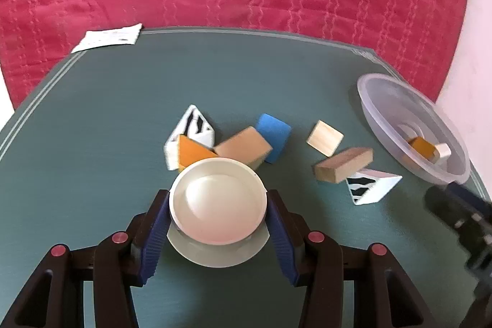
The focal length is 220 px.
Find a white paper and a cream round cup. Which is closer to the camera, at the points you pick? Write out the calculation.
White paper: at (127, 35), depth: about 41.5 cm
Cream round cup: at (217, 197), depth: about 10.9 cm
Compare the depths: 10.9 < 41.5
Closer: cream round cup
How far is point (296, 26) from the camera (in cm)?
48.0
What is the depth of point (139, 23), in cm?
45.2
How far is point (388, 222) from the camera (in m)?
0.147
